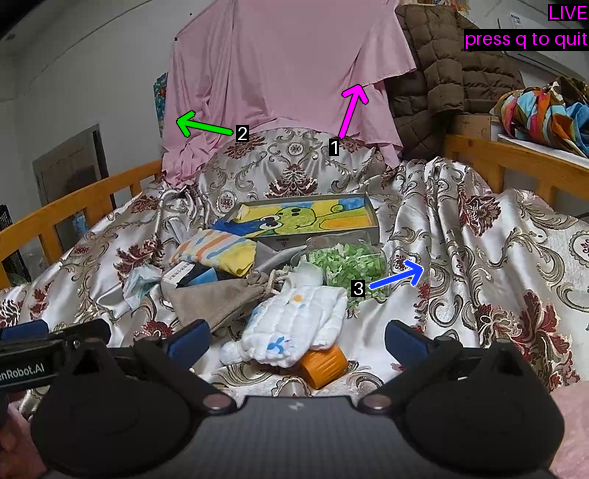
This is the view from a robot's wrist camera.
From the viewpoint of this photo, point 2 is 116.5cm away.
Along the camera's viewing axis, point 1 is 86.1cm out.
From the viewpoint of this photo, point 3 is 36.5cm away.
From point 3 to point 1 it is 81.7cm.
